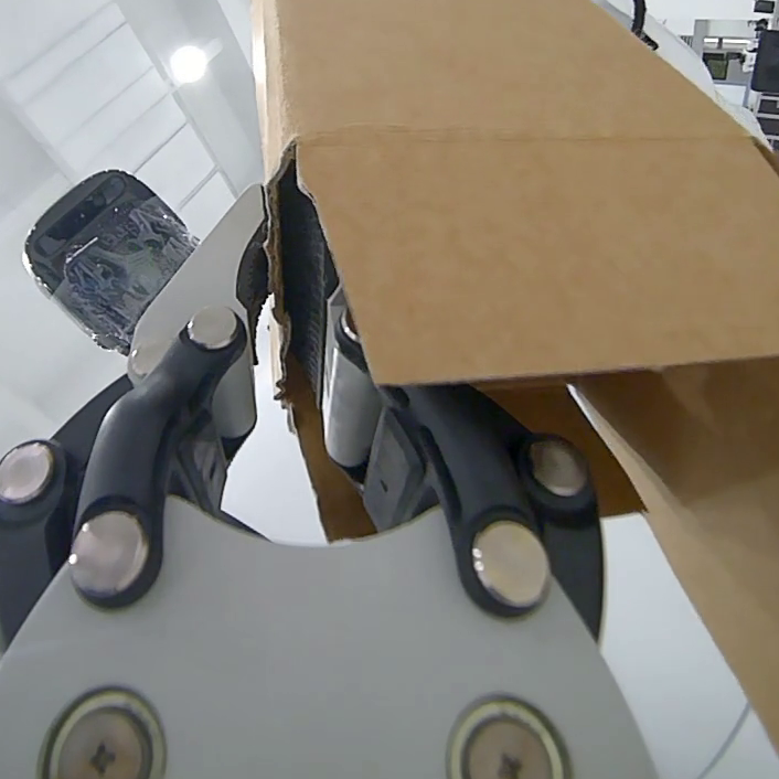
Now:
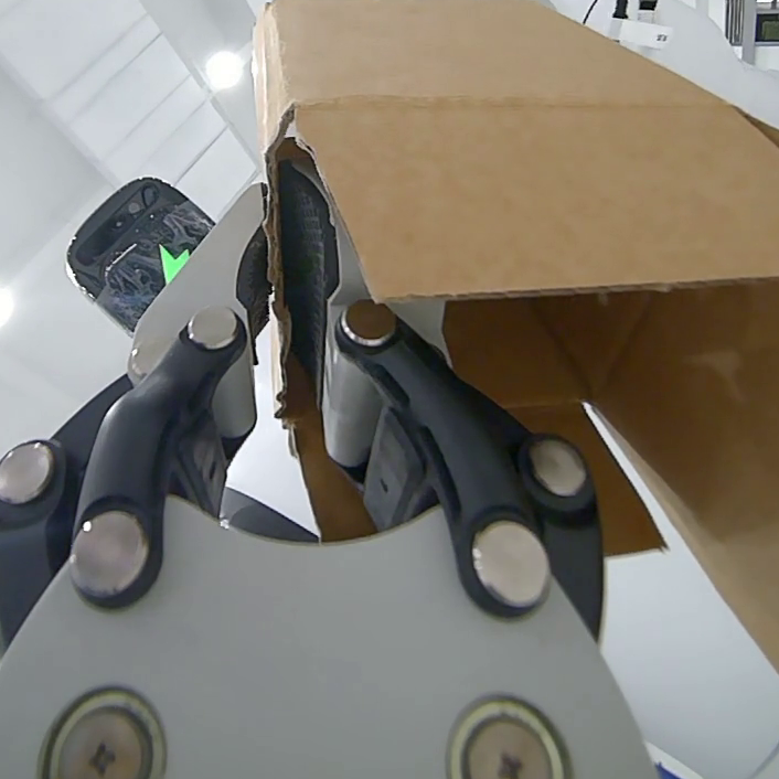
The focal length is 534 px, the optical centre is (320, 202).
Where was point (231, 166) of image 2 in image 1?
[189, 161]
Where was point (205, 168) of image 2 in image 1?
[163, 162]
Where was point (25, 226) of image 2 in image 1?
out of view
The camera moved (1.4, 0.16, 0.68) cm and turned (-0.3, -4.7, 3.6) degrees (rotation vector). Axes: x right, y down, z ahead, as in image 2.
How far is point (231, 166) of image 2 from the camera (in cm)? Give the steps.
In image 1: (189, 161)
Lens distortion: small
Corrected for the turn = (189, 161) rotated by (0.3, 4.7, -3.6) degrees = (232, 166)
Disparity in x = 232 - 231 = 1 px, too small to triangulate
Depth by eye: about 424.8 cm
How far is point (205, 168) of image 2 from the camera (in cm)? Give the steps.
In image 1: (163, 162)
Lens distortion: small
Corrected for the turn = (163, 162) rotated by (0.3, 4.7, -3.6) degrees = (207, 168)
Disparity in x = 207 - 205 = 2 px, too small to triangulate
Depth by eye: about 408.1 cm
